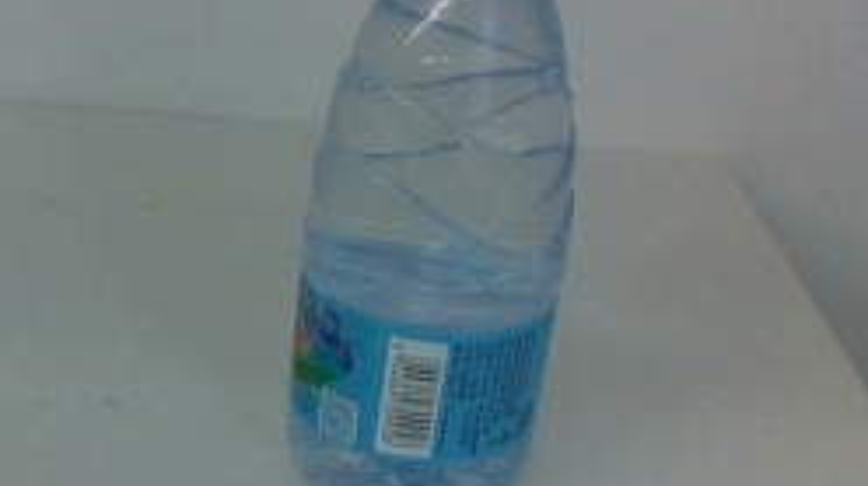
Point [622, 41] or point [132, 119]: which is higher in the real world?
point [622, 41]
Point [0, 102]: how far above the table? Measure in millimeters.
0
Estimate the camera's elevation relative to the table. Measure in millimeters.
251
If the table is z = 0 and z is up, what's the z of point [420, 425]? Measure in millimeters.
34
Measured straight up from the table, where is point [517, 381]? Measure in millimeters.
44
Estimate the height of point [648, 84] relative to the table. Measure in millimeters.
27
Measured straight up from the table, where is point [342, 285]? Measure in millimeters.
66
